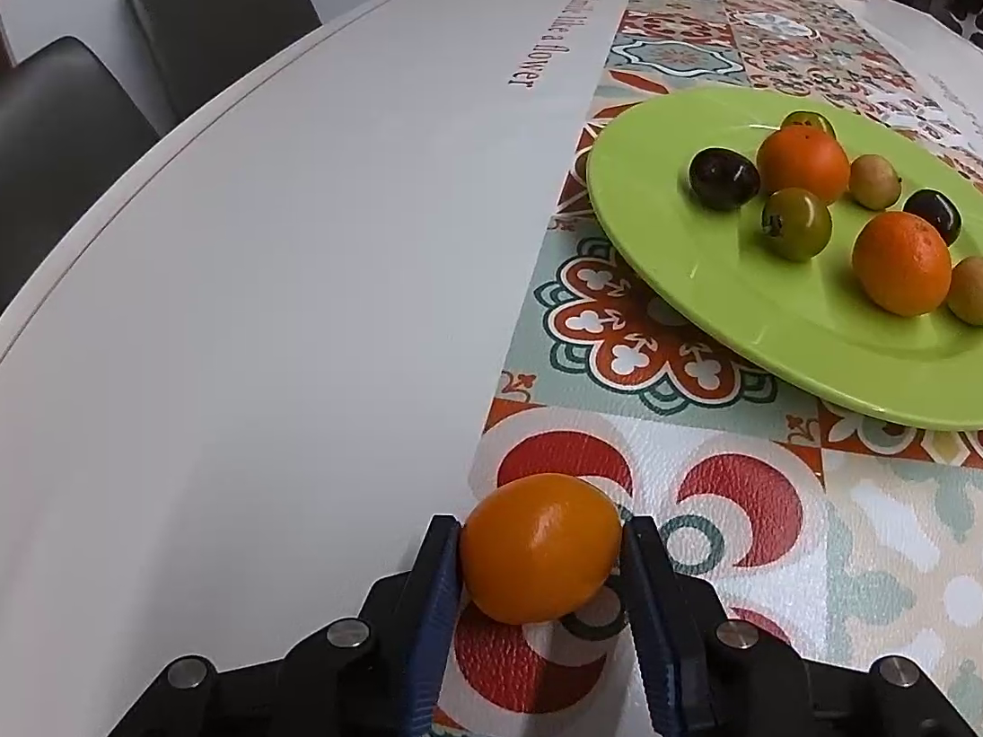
Between the small glossy orange citrus fruit near (541,558) and the bench near (234,338), the one more in the foreground is the small glossy orange citrus fruit.
Seen from the camera, the round lime-green plate near (890,356) lies at a depth of 159 millimetres.
The 3D distance between the small glossy orange citrus fruit near (541,558) and the bench near (234,338) comes to 146 millimetres.
The small glossy orange citrus fruit near (541,558) is roughly 34 millimetres across.
